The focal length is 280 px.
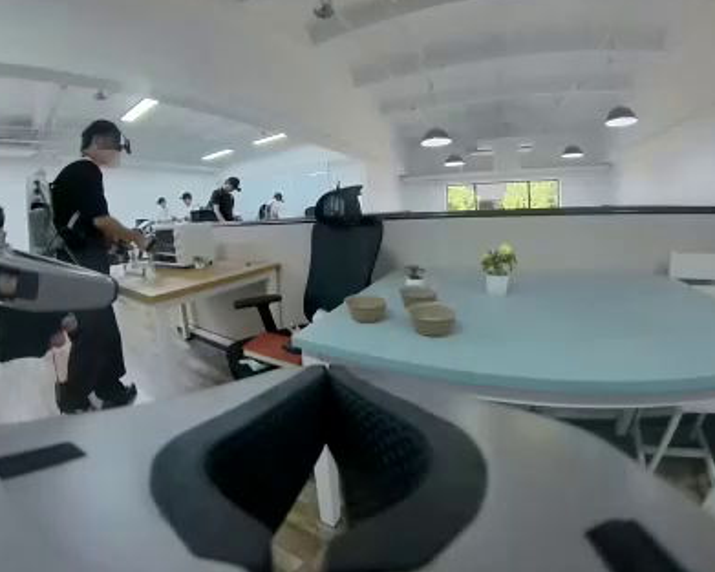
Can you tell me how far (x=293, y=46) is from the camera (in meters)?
2.932

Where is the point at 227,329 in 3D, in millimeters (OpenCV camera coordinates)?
(-994, 366, 2020)

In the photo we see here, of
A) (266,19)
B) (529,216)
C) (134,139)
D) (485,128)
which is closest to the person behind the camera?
(529,216)

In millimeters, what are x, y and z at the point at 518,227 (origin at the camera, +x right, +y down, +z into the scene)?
(677, -223, 1060)

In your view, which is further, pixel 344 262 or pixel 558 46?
pixel 558 46

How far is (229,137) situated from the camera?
477.7 cm

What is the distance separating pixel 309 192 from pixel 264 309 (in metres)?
4.408

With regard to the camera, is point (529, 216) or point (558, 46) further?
point (558, 46)

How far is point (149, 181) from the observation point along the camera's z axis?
13.243 feet

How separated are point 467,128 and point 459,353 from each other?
6.026 m

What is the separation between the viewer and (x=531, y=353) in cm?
50.0

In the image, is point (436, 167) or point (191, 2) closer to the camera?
point (191, 2)

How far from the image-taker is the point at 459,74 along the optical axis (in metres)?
3.681

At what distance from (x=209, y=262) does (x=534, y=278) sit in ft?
5.716

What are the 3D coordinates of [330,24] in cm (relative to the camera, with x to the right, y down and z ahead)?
(-30.9, -355.3, 272.9)

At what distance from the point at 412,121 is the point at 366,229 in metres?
5.446

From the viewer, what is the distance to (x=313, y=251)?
141.0 centimetres

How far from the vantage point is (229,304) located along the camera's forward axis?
1.913m

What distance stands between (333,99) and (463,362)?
15.748 ft

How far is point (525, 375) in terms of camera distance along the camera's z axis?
17.19 inches

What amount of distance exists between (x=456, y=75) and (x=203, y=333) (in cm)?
524.0

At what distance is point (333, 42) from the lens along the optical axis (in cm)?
310.9

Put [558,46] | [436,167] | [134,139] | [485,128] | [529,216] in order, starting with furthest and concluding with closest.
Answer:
[436,167] → [485,128] → [134,139] → [558,46] → [529,216]
